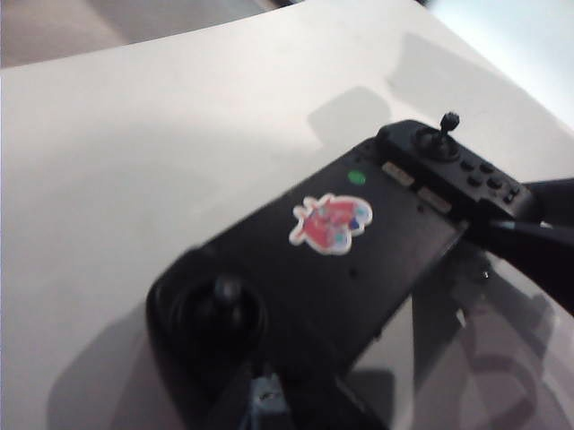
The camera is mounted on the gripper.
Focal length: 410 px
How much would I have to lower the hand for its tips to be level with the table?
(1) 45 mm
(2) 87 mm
(2)
